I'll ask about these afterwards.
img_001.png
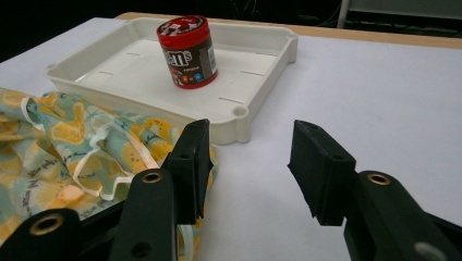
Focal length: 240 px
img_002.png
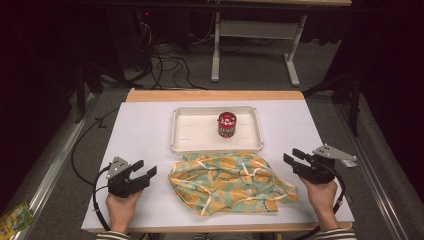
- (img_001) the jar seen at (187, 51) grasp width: 6 cm
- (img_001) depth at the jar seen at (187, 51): 28 cm
